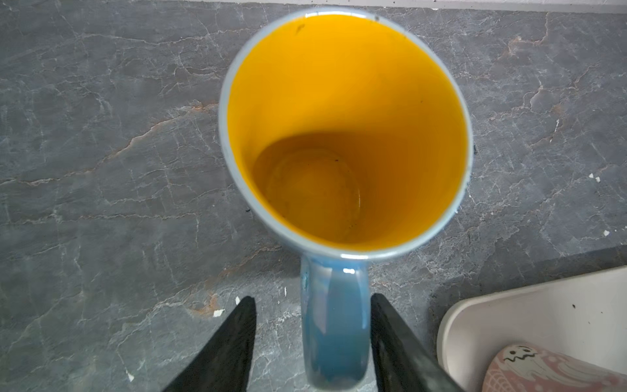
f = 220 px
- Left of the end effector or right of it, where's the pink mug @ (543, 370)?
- right
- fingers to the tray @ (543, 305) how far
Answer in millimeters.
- about 205 mm
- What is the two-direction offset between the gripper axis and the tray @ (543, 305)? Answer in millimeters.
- right 185 mm and down 71 mm
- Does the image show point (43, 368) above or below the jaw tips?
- below
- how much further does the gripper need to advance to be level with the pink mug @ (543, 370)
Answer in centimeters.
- about 1.1 cm
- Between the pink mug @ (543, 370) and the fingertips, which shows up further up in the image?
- the fingertips
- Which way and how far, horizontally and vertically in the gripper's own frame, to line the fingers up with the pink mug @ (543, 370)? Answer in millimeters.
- right 142 mm and down 68 mm
